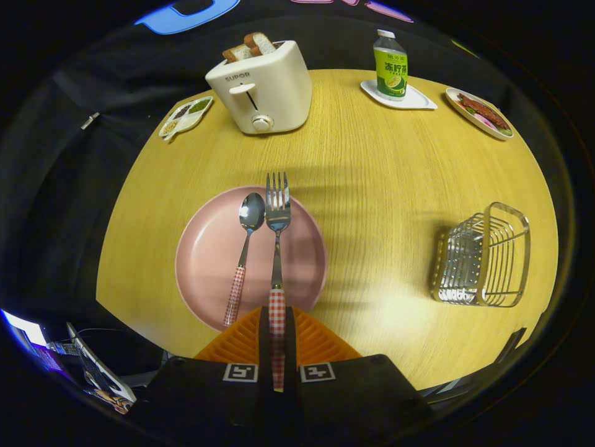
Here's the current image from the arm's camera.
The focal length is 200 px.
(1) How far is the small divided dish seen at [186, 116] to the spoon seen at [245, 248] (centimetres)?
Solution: Looks like 49.1cm.
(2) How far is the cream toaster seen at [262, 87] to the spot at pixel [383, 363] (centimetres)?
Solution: Looks like 33.7cm.
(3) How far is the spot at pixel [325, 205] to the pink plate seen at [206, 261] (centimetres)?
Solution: Looks like 18.3cm.
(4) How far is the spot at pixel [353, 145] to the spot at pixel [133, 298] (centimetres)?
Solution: Looks like 50.5cm.
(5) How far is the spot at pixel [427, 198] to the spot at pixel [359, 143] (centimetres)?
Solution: Looks like 14.1cm.
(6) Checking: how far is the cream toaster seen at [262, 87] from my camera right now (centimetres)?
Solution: It's about 22.0cm away.
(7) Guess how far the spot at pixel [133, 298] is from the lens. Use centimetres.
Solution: 27.0cm, roughly.
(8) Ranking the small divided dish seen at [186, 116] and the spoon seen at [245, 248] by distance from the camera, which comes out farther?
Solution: Farther: the small divided dish
